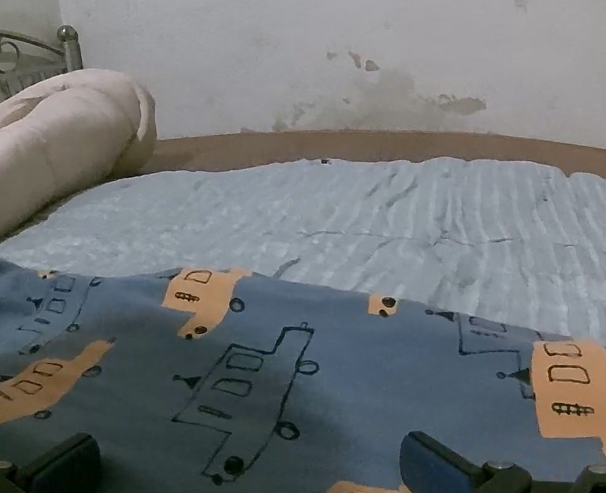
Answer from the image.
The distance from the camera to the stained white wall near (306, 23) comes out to 142.5 cm.
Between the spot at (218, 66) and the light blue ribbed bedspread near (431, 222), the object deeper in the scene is the spot at (218, 66).
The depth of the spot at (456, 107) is 136.1 cm.
